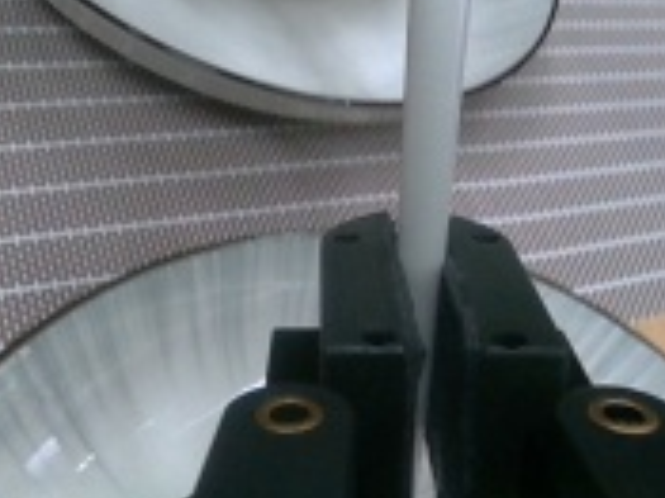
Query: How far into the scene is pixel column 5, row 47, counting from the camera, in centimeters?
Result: 20.9 centimeters.
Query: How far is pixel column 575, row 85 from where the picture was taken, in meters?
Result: 0.282 meters.
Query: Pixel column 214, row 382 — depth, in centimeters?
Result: 15.2 centimeters.
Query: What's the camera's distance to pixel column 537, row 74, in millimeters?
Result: 279 millimeters.
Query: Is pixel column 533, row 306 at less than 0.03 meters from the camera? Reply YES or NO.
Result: NO.
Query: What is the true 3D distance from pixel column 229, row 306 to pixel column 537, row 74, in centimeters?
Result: 17.1 centimeters.
